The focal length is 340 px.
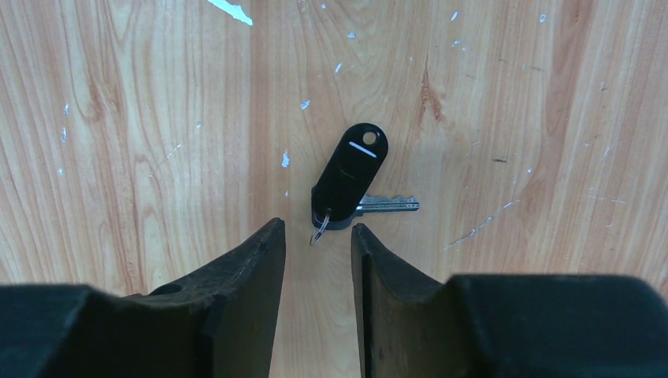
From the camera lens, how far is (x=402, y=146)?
0.516ft

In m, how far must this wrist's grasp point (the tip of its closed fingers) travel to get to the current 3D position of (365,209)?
0.028

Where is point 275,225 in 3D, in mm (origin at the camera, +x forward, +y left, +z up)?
(139, 23, -16)

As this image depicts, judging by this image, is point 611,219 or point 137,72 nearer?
point 137,72

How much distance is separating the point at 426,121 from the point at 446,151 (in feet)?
0.058

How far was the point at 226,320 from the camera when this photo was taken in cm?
6.5

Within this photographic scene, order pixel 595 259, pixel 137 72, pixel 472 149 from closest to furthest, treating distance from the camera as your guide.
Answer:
pixel 137 72 → pixel 472 149 → pixel 595 259

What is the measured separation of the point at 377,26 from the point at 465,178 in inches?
3.21

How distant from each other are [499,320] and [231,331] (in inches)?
2.11

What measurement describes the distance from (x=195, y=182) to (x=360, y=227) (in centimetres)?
7.7

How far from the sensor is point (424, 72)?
14.9 cm

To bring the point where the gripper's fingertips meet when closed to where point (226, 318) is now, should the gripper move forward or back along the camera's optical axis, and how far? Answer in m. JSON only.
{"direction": "back", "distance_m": 0.085}

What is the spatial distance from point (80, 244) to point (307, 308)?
0.368ft

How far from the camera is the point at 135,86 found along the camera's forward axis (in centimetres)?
14.0

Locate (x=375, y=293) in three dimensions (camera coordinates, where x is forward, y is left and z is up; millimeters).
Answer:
(72, -10, -23)

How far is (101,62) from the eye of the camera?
0.447 feet

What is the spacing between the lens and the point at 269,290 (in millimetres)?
107

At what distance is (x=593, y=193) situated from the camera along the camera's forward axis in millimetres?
173

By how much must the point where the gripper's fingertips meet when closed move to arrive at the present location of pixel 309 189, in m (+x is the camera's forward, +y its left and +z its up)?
(0.009, 0.004, 0.017)

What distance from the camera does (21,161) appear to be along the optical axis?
5.66 inches

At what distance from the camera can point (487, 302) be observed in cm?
3.3

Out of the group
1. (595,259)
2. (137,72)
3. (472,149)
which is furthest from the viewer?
(595,259)

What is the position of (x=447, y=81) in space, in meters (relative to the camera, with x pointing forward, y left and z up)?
(0.151, -0.052, 0.047)

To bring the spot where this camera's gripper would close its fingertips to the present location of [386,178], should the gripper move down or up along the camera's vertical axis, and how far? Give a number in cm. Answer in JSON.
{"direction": "up", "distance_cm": 2.2}

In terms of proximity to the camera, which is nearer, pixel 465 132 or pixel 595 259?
pixel 465 132

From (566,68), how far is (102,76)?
20.4cm

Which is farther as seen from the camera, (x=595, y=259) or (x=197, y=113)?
(x=595, y=259)
